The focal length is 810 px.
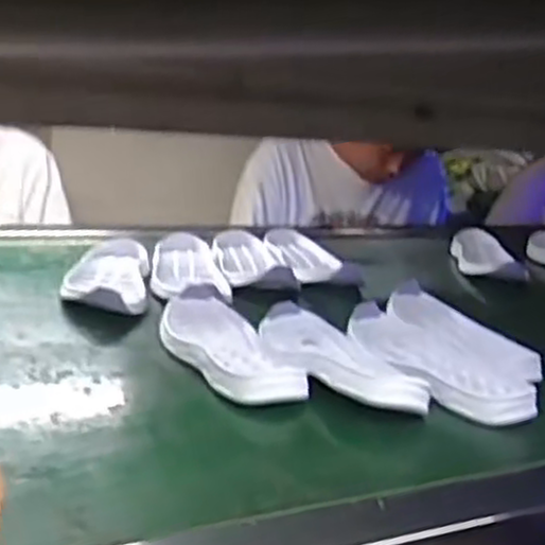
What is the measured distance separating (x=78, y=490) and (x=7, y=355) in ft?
0.691

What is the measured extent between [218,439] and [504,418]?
21.1 centimetres

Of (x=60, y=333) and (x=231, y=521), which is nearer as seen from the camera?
(x=231, y=521)

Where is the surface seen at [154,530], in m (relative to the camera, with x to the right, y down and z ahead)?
(-0.062, 0.137, 0.437)

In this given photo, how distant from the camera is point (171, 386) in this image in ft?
2.072

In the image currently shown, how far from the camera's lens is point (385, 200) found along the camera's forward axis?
1834 millimetres

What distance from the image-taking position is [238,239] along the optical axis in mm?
1042

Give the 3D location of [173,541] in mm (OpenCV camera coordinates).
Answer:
(-51, 139, 426)

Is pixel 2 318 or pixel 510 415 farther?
pixel 2 318

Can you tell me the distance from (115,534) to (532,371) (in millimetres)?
422

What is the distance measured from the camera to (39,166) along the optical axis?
154.7 centimetres

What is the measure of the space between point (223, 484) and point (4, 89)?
408 millimetres

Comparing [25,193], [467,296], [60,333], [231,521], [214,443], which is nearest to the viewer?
[231,521]

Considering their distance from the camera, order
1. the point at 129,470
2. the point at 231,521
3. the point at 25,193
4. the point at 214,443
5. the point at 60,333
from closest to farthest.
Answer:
the point at 231,521 → the point at 129,470 → the point at 214,443 → the point at 60,333 → the point at 25,193

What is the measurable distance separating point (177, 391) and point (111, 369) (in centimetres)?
6.2

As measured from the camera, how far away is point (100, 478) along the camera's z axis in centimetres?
49.2

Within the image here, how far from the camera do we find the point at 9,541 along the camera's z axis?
41.6 centimetres

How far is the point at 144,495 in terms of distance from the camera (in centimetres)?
47.8

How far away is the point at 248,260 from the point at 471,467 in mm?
452

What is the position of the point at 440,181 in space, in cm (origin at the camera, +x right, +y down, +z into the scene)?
(38.4, -20.7, 183.2)

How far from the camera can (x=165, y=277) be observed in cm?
86.7

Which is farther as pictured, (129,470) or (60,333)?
(60,333)

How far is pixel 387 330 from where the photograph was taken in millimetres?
765
